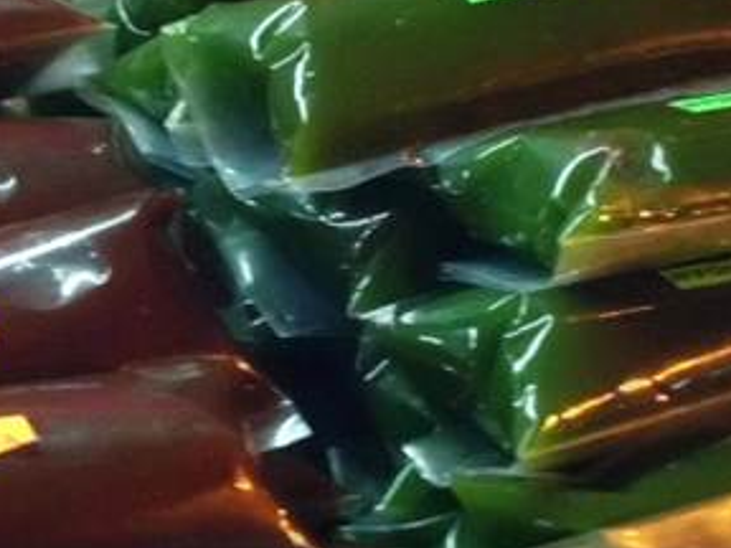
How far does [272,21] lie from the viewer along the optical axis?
0.75 m

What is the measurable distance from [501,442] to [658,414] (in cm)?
5

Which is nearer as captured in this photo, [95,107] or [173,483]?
[173,483]

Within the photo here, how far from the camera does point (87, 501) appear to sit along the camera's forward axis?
0.62 meters

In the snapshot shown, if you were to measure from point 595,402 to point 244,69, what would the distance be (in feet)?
0.56

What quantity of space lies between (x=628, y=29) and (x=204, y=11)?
15 cm

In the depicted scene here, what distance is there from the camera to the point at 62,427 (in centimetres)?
64

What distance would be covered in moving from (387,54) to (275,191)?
57 millimetres

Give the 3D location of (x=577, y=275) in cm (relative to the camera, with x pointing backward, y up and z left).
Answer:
(-69, 0, -6)

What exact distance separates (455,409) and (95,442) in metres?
0.13

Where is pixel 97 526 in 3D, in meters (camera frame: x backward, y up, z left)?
(-0.62, -0.07, 0.07)

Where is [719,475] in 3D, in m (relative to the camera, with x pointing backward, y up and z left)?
(-0.68, -0.06, -0.10)

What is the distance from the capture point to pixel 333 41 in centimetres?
74

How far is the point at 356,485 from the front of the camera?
737mm

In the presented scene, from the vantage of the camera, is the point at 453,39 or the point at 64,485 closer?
the point at 64,485

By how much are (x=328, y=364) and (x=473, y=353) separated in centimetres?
10

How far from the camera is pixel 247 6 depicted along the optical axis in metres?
0.77

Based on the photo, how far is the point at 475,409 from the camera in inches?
27.4

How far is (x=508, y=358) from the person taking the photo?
683mm

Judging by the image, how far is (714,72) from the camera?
2.58 ft
